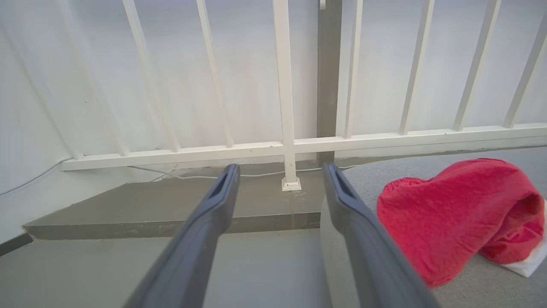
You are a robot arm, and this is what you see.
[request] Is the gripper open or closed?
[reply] It is open.
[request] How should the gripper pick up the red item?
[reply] Pinch a raised fold of the soft fabric and lift it gently.
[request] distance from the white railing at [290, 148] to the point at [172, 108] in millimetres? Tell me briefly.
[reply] It comes to 573 millimetres.
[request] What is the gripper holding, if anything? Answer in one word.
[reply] Nothing
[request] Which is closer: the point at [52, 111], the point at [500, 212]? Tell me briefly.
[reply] It looks like the point at [500, 212] is nearer.
